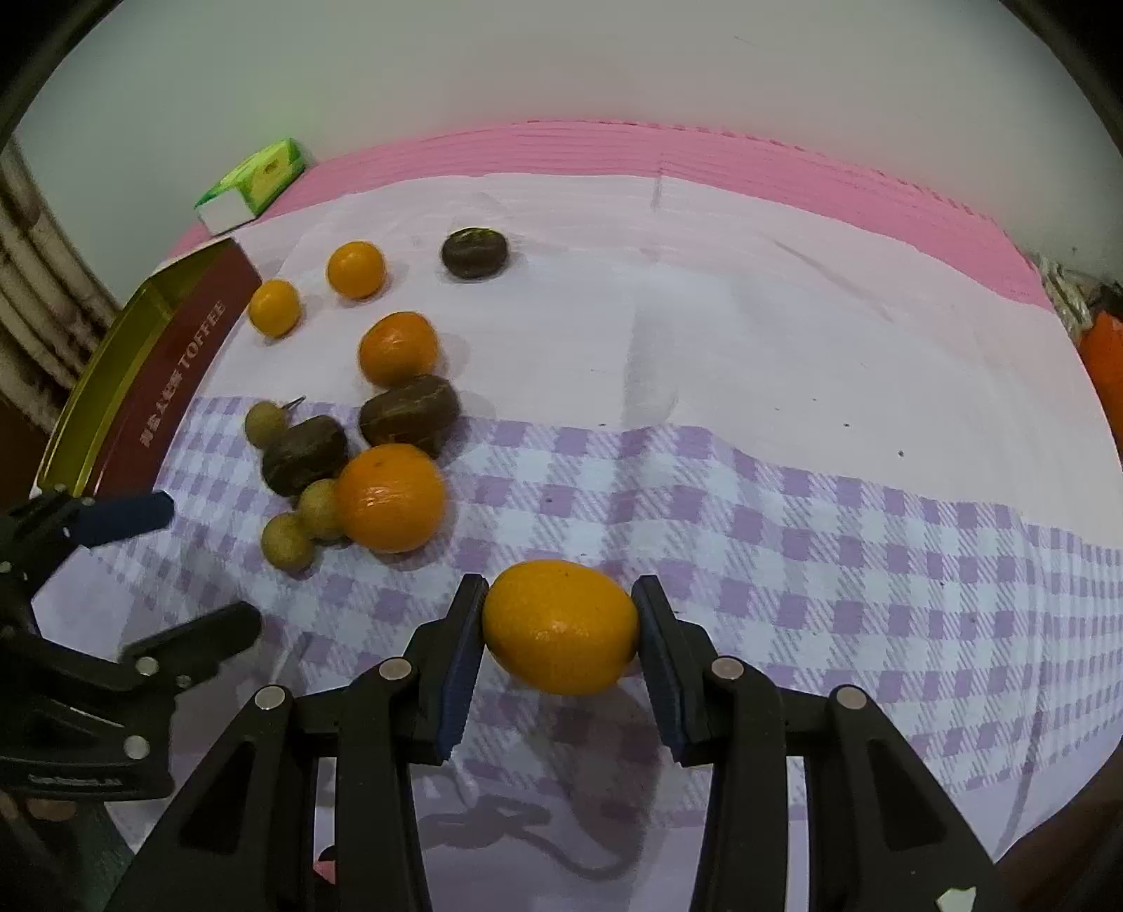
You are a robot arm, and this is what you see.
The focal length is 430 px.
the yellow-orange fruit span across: 39 millimeters
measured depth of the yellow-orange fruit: 94 millimeters
